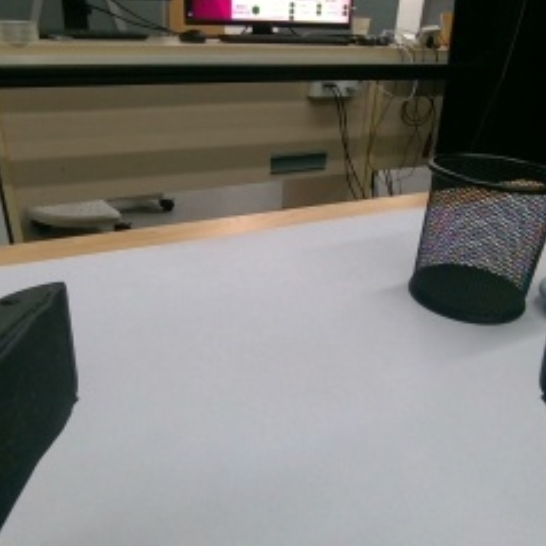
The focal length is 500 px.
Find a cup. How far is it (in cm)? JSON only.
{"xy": [494, 196], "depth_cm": 30.3}
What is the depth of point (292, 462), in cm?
22.9
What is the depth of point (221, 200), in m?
2.40
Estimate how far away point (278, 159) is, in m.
1.63
